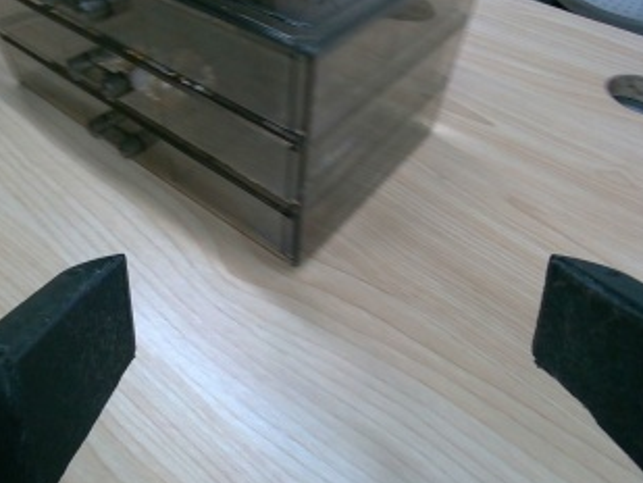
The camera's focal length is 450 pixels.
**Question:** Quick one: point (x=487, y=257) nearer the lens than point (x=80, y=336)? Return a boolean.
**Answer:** False

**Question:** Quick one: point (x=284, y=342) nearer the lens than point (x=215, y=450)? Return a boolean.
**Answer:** False

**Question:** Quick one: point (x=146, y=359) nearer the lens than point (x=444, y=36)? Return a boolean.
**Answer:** True

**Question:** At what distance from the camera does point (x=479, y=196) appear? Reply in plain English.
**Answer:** Roughly 245 mm from the viewpoint.

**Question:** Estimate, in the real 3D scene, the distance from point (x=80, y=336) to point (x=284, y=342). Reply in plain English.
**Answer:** Around 117 mm.

